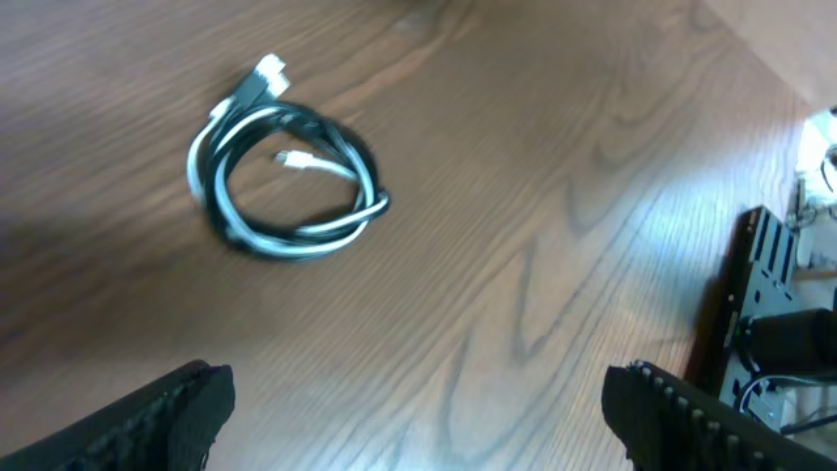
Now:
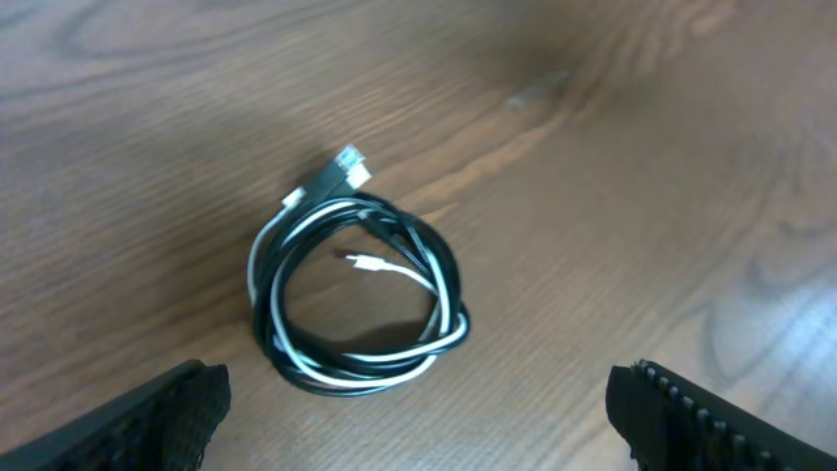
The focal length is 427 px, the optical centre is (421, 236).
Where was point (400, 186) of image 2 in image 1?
[315, 97]
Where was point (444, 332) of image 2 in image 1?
[370, 205]
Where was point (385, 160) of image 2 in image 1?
[297, 76]
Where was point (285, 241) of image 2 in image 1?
[221, 143]
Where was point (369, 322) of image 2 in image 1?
[306, 208]
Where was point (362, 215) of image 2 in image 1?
[287, 120]
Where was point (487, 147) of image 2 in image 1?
[384, 63]
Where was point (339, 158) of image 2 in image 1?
[258, 69]
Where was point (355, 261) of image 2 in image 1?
[284, 160]
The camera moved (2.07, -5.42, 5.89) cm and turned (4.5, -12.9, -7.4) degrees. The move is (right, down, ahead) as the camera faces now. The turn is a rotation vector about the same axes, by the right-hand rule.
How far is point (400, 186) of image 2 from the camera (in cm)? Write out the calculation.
Same point in image 1: (315, 97)
Lens distortion: small
With the camera's turn undone = (315, 97) rotated by (-4.5, 12.9, 7.4) degrees = (430, 130)
Parallax in y = 130 − 186 = -56 px
Pixels from centre = 130 − 236 = -106 px
Depth = (focal length × move down − pixels from centre × move ahead) ÷ parallax = (427 × (-5.42) − (-106) × 5.89) ÷ (-56) = (-2314.34 − (-624.34)) ÷ (-56) = -1690 ÷ (-56) = 30.2 cm
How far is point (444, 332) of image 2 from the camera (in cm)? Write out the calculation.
Same point in image 1: (370, 205)
Lens distortion: small
With the camera's turn undone = (370, 205) rotated by (-4.5, 12.9, 7.4) degrees = (469, 239)
Parallax in y = 239 − 332 = -93 px
Pixels from centre = 239 − 236 = 3 px
Depth = (focal length × move down − pixels from centre × move ahead) ÷ parallax = (427 × (-5.42) − 3 × 5.89) ÷ (-93) = (-2314.34 − 17.67) ÷ (-93) = -2332.01 ÷ (-93) = 25.1 cm
